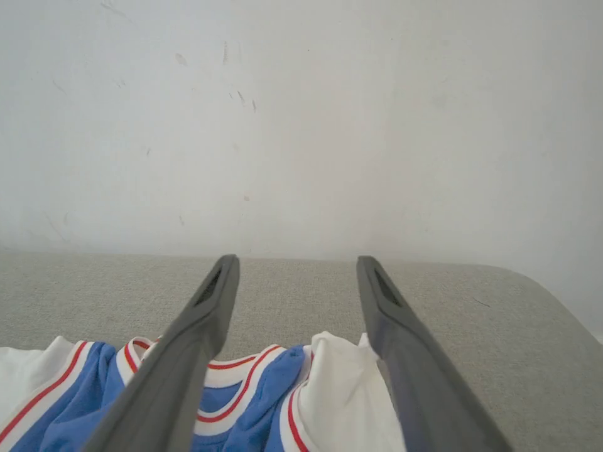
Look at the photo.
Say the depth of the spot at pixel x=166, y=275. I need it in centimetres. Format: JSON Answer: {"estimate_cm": 41.0}
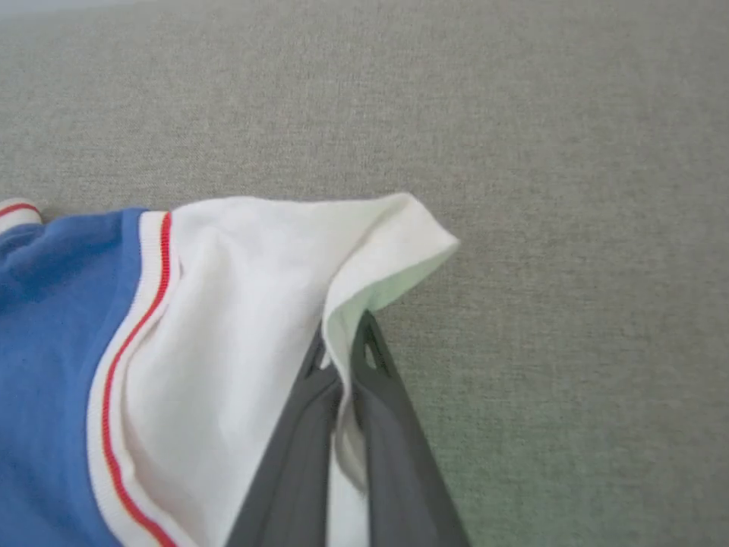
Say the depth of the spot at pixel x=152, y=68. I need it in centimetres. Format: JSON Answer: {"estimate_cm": 18.9}
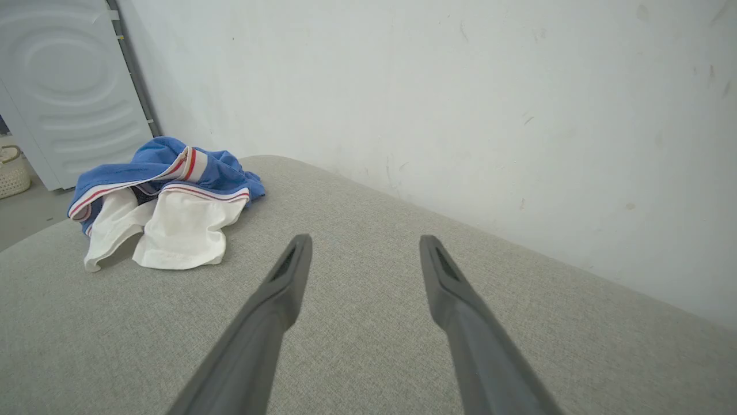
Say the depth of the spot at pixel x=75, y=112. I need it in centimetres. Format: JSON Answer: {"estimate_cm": 114.2}
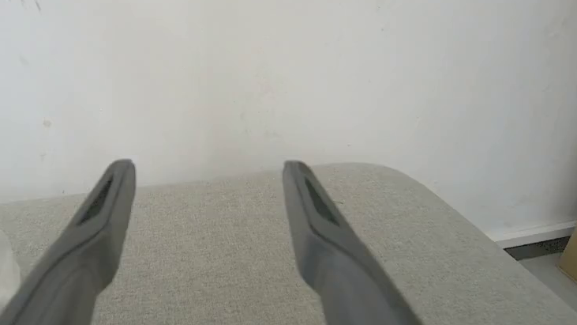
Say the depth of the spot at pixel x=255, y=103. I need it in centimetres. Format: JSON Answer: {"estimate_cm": 54.5}
